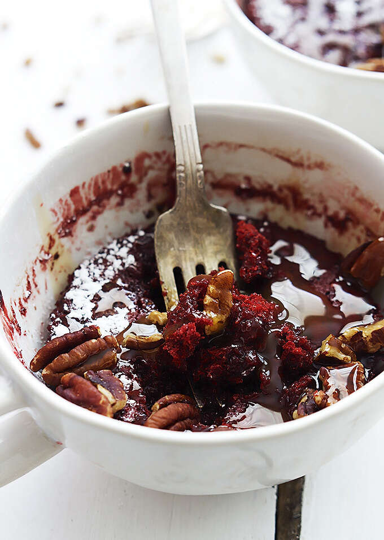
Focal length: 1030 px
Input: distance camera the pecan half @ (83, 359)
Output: 28.9 centimeters.
